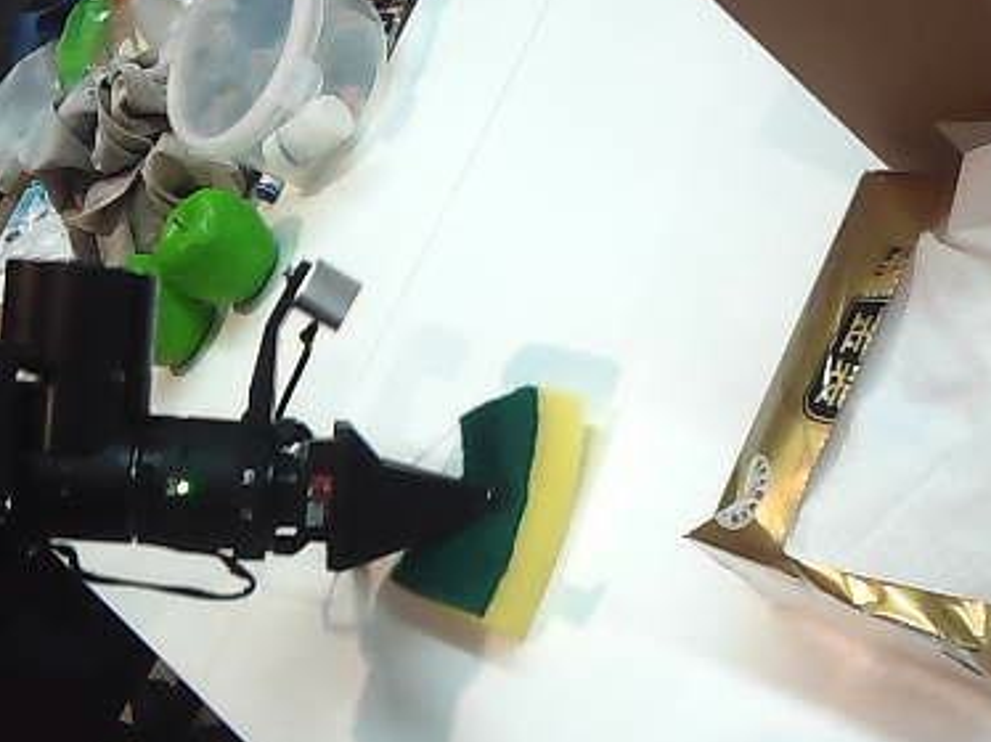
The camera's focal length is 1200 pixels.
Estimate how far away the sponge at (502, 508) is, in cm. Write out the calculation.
Physical size ≈ 10.8 cm
Endpoints: (458, 607), (556, 389)
Apparent size = √((556 − 458)² + (607 − 389)²) = 239 px
Depth = focal length × physical size / apparent size = 1200 × 10.8 / 239 = 54.2 cm
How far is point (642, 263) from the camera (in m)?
0.548
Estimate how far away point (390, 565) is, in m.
0.598
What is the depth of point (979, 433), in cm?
31.2
